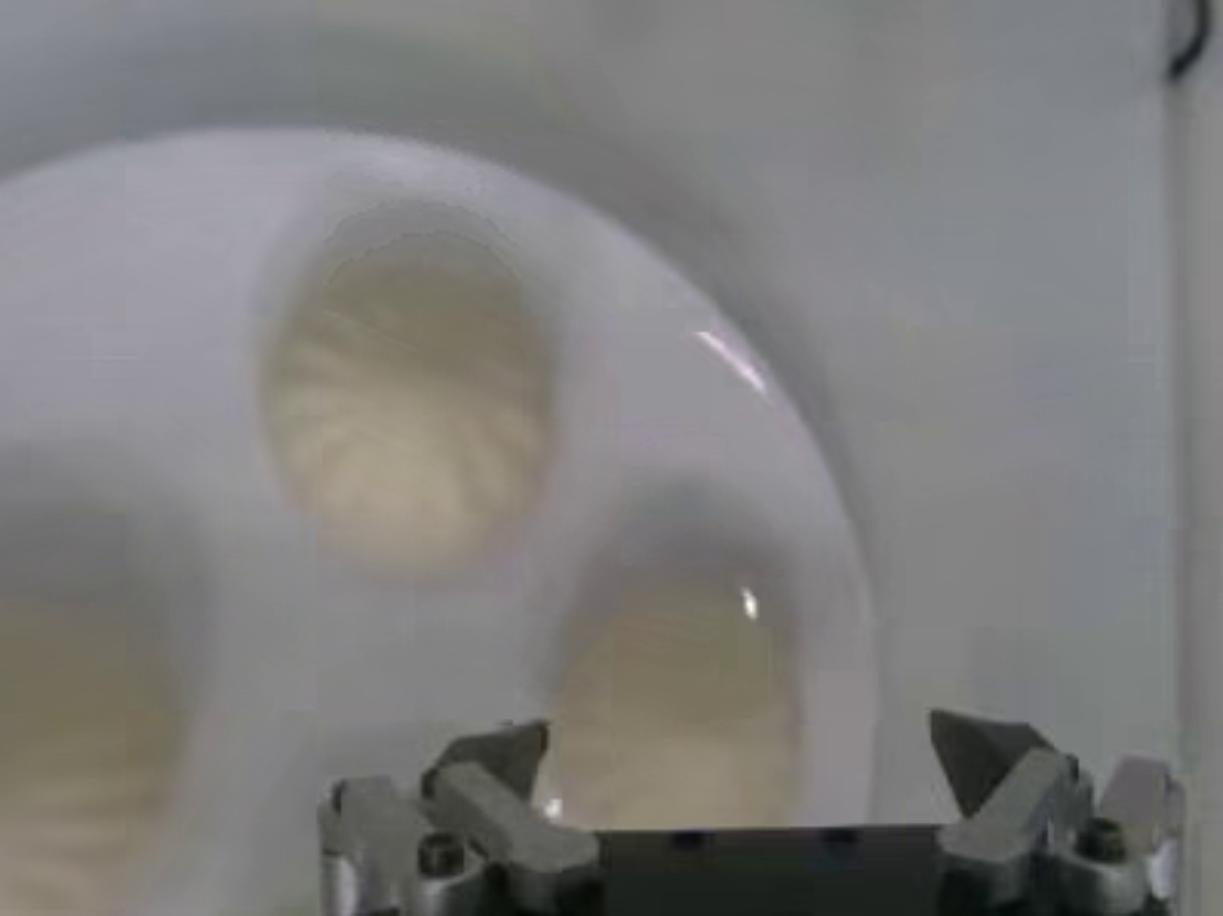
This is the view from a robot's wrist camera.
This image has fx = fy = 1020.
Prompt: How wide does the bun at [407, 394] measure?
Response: Probably around 8.2 cm.

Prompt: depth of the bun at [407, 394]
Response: 29.8 cm, roughly.

